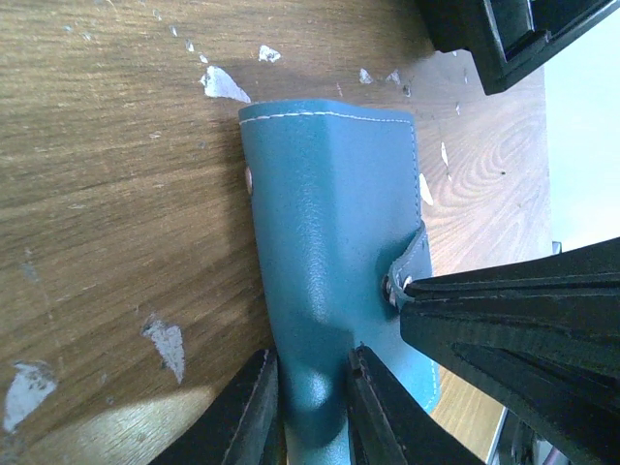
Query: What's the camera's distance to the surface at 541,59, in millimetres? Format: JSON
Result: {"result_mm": 159}
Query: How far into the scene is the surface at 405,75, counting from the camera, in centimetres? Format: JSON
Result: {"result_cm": 16.2}
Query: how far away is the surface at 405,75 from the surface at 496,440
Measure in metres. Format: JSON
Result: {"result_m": 0.282}
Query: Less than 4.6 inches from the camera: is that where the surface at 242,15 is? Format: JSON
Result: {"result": true}
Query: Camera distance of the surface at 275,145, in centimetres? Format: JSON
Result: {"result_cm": 7.6}
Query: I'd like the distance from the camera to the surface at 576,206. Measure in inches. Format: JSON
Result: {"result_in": 21.6}
